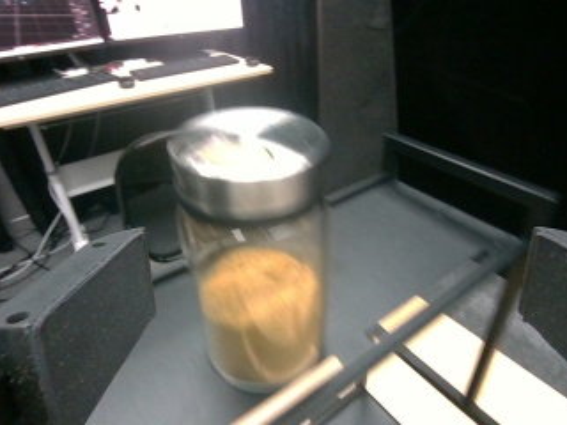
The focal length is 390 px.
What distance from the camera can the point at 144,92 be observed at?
143.9cm

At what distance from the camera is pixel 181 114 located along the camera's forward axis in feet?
6.775

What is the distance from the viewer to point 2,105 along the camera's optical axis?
1.356m

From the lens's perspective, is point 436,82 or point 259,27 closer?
point 436,82

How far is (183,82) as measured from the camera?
153.2 cm

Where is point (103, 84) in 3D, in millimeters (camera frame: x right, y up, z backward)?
(-703, 505, -1541)

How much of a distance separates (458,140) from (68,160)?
1.725 meters

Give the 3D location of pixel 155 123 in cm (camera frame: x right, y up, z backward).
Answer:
(-66.0, 46.2, -201.9)

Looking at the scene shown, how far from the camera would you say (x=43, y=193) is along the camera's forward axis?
5.999 feet

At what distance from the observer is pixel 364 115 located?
132.0 cm

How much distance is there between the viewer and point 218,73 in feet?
5.278

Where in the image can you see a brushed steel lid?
(248, 188)

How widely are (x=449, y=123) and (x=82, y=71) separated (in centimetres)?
148.4

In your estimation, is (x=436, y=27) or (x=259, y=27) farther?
(x=259, y=27)

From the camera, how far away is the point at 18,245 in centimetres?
187.4

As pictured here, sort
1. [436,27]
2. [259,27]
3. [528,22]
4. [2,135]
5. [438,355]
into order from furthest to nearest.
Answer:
1. [259,27]
2. [2,135]
3. [436,27]
4. [528,22]
5. [438,355]

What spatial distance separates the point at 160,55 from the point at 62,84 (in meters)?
0.542

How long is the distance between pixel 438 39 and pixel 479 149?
13.73 inches
